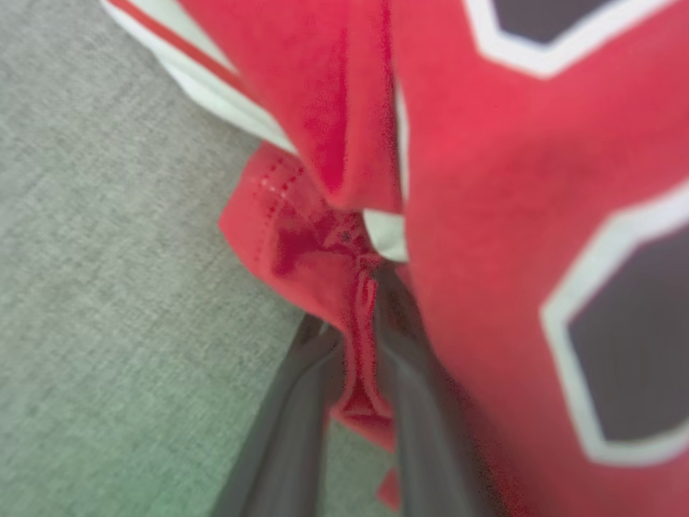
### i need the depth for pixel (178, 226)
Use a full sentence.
From the lens, pixel (178, 226) is about 0.094m away.

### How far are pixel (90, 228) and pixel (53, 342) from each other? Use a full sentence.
A string stretched from pixel (90, 228) to pixel (53, 342) would measure 0.026m.

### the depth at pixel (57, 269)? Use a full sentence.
Pixel (57, 269) lies at roughly 0.092m from the camera.

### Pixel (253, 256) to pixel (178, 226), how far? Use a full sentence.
The distance of pixel (253, 256) from pixel (178, 226) is about 0.019m.

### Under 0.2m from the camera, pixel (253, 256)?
Yes.

